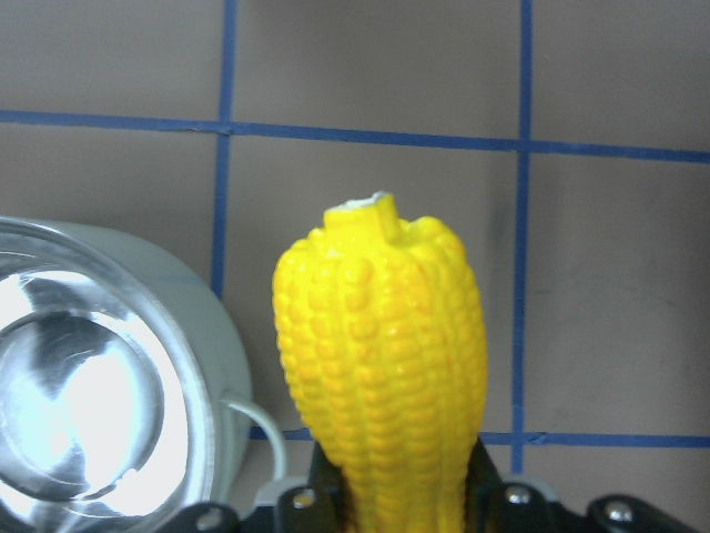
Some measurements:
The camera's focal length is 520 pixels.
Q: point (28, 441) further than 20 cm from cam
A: yes
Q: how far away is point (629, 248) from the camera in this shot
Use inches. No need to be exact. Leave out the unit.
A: 17
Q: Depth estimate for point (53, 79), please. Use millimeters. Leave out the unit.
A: 395
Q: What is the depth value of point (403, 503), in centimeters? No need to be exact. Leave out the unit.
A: 11
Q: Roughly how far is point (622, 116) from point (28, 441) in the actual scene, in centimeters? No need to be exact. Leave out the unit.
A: 52
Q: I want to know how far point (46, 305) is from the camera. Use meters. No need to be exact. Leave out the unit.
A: 0.35
